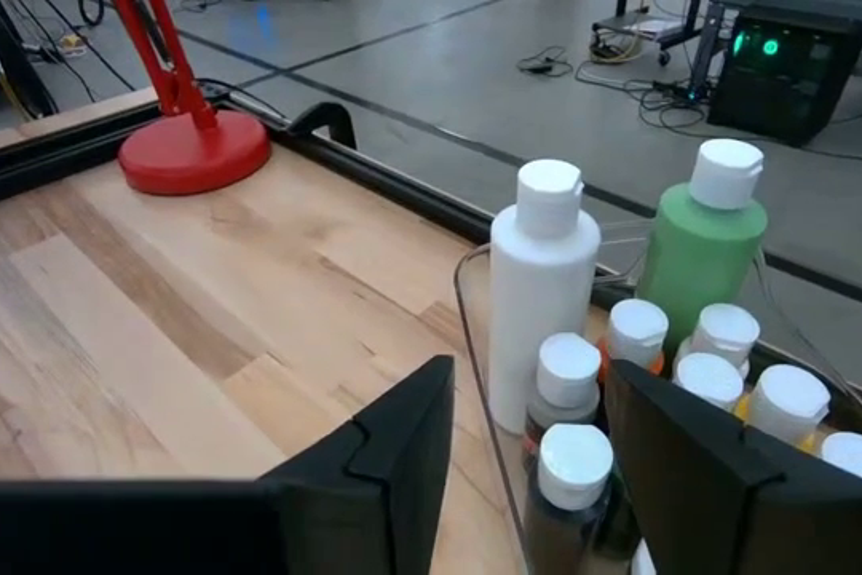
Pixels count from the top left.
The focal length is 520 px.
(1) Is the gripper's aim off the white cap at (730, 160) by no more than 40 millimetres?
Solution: No
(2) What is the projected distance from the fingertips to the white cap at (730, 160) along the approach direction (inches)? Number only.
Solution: 5.3
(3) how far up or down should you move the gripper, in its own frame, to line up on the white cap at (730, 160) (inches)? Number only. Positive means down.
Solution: -1.2
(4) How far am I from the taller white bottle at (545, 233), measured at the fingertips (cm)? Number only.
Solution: 12.0
